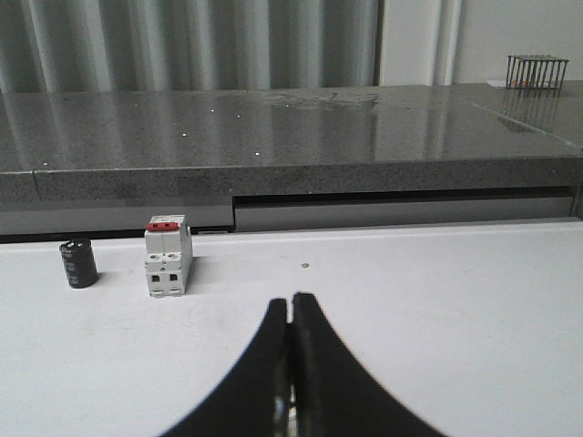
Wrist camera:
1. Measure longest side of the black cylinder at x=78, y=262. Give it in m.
about 0.052 m
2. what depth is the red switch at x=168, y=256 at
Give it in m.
about 0.456 m
